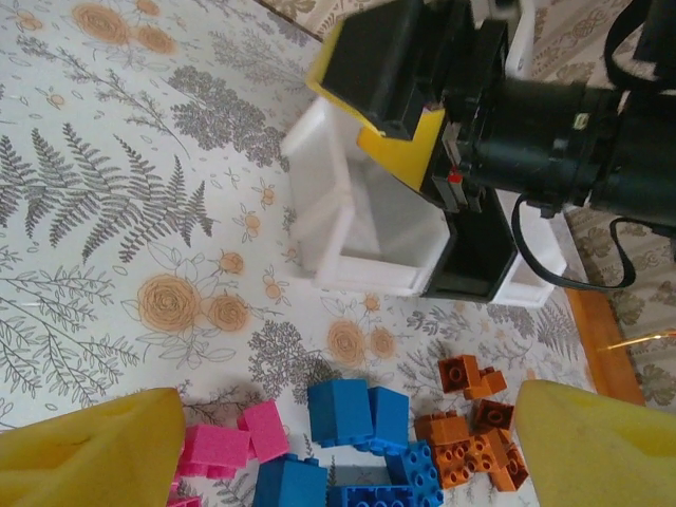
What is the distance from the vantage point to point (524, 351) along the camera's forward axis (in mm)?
522

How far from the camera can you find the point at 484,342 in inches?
18.65

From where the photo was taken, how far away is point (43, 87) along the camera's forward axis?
27.6cm

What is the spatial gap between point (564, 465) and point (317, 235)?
0.879ft

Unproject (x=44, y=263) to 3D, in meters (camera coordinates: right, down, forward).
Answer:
(-0.171, 0.005, 0.234)

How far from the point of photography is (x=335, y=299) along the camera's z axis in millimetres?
360

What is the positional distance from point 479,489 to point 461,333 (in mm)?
151

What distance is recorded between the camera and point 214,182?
1.087 ft

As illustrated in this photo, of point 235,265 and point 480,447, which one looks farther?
point 480,447

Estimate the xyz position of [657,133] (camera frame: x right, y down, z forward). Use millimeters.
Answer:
(131, -50, 169)

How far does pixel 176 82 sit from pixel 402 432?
34.0 centimetres

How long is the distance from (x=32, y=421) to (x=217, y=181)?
0.657ft

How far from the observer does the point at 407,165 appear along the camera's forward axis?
0.922 feet

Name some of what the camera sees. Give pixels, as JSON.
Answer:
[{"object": "white tray", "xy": [359, 227]}]

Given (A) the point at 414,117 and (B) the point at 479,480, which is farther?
(B) the point at 479,480

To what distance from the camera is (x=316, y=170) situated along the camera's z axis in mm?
345

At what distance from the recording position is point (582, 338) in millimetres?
641

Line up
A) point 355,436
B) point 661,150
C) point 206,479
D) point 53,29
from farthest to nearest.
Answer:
point 53,29 → point 355,436 → point 206,479 → point 661,150
